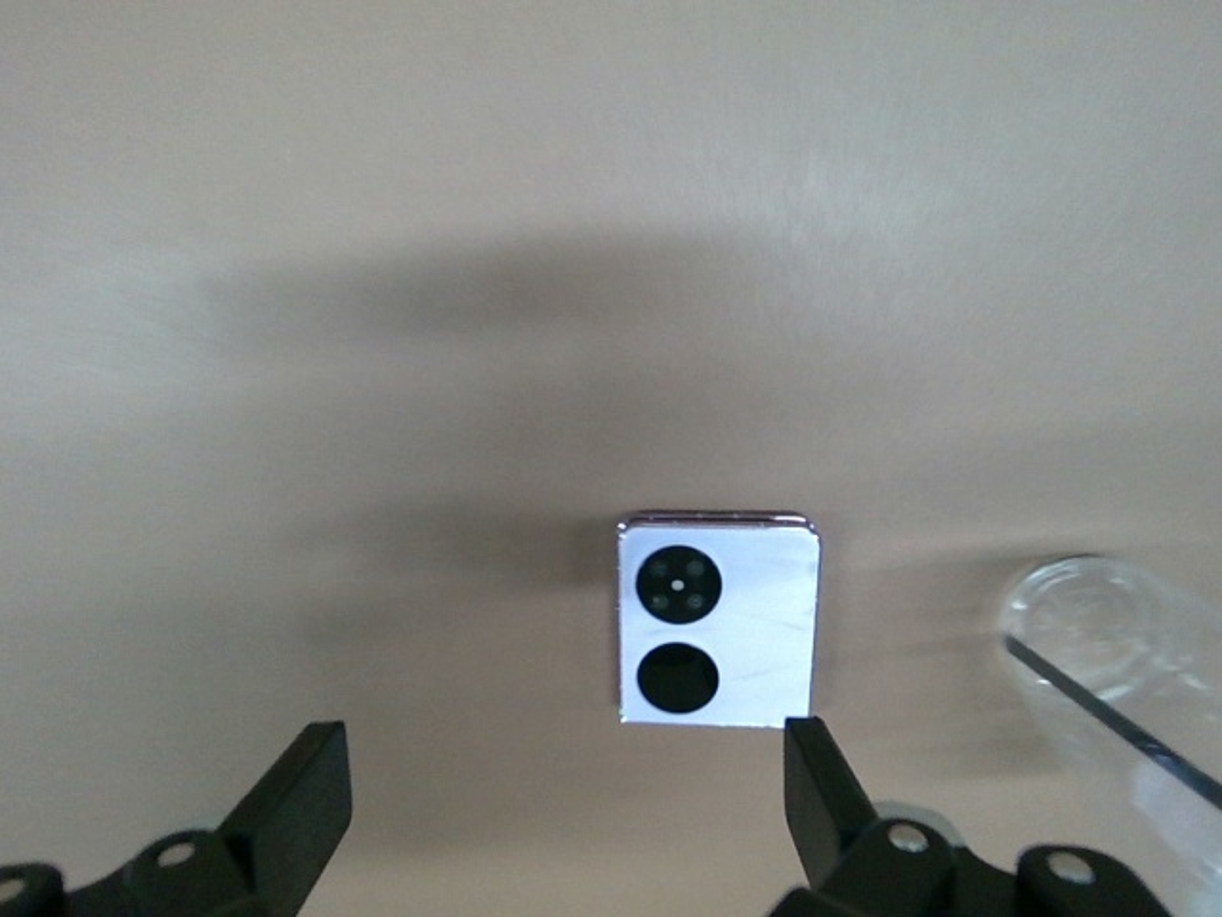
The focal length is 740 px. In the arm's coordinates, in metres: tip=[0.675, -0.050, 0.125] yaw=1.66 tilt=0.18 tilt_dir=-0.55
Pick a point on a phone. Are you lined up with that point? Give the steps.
Phone: pixel (718, 587)
Going straight down, the gripper lands at: (616, 539)
Error right in the picture ≈ 0.039 m
Error up in the picture ≈ -0.019 m
Picture right, in the arm's axes = (cos(yaw), sin(yaw)) = (cos(1.66), sin(1.66)) = (-0.089, 0.996)
Picture up, in the arm's axes = (-sin(yaw), cos(yaw)) = (-0.996, -0.089)
Move = error right × picture right + error up × picture up = 0.039 × (-0.089, 0.996) + (-0.019) × (-0.996, -0.089) = (0.015, 0.041) m
Target = tip + move = (0.675, -0.050) + (0.015, 0.041) = (0.690, -0.009) m
Length of the move = √(0.015² + 0.041²) = 0.044 m
Lined up (within 0.02 m)? 0.044 ≥ 0.02, so no
